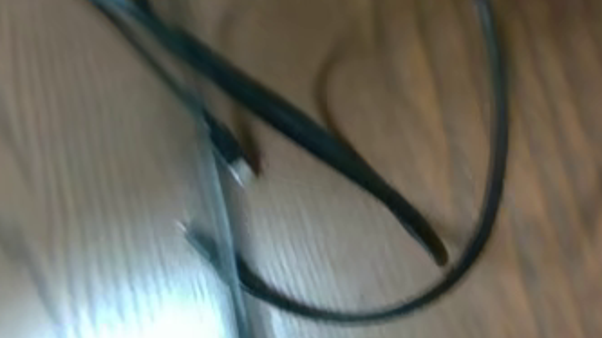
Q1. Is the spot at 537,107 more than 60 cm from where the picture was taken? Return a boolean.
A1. false

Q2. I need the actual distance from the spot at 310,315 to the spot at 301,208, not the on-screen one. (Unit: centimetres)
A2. 4.5 cm

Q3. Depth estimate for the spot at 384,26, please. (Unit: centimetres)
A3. 25.9 cm

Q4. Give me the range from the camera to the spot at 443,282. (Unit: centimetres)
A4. 23.0 cm

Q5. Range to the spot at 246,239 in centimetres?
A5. 25.6 cm

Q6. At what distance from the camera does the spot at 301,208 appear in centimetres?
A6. 25.2 cm

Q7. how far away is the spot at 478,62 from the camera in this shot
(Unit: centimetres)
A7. 24.5 cm

